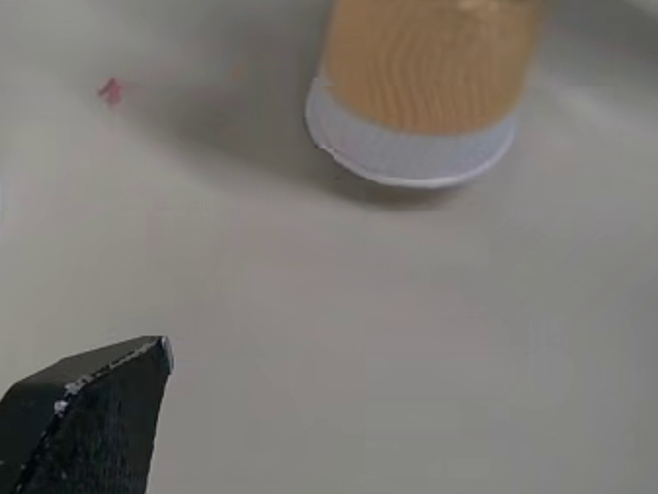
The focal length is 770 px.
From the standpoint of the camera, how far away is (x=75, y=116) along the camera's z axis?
253 mm

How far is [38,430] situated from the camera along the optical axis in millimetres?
69

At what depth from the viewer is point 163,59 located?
27.4 cm

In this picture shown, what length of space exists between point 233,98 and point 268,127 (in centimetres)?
1.7

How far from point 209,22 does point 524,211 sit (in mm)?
132

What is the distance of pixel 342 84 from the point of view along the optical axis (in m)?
0.24

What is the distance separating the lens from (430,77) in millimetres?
221

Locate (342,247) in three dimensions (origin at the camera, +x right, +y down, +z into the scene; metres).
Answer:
(0.004, 0.000, 0.242)

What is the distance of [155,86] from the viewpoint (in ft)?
0.87

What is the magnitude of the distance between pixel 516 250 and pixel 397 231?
0.132ft

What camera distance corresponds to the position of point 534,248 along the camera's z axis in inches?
10.03

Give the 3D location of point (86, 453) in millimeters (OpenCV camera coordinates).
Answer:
(-24, 20, 75)

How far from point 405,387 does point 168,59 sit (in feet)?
0.47

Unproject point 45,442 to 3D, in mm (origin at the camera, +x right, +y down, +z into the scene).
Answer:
(-25, 17, 68)

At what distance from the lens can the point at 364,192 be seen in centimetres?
25.5

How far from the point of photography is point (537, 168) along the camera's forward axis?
0.910ft
